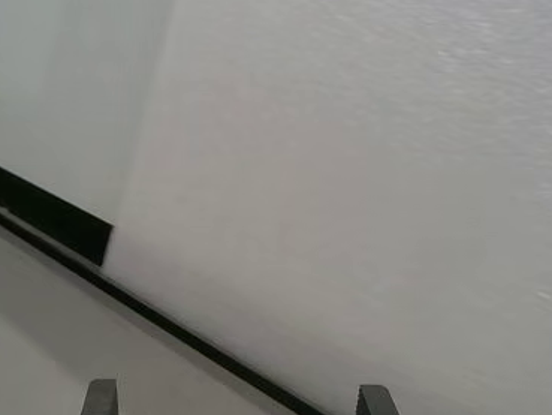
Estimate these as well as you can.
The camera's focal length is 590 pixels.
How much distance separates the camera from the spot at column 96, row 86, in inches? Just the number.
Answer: 20.2
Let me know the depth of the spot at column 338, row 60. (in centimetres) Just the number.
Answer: 42.5
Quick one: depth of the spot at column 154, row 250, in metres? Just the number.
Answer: 0.483
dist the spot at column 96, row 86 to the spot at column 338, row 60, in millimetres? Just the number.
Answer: 219
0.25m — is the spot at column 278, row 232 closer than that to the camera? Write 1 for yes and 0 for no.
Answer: 0
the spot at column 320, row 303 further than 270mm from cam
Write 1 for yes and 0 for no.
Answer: 1
